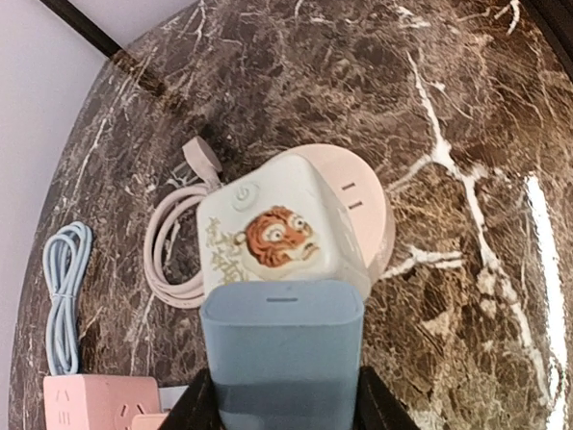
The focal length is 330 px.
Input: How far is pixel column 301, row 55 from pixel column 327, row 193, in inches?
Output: 8.2 inches
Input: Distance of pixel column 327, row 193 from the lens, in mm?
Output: 136 millimetres
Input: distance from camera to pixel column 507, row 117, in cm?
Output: 17.6 centimetres
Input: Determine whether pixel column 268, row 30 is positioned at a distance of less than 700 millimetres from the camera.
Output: yes
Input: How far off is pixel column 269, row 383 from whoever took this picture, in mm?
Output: 76 millimetres
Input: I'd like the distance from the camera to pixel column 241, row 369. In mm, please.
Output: 76 millimetres
